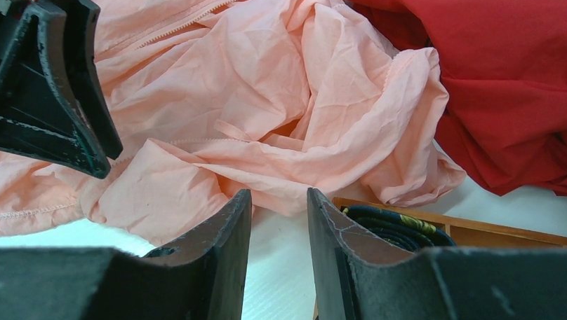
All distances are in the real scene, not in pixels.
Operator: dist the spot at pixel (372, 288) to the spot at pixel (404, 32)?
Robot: 33.2 cm
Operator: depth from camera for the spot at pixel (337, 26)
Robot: 23.1 cm
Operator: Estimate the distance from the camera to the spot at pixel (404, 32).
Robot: 32.0 cm
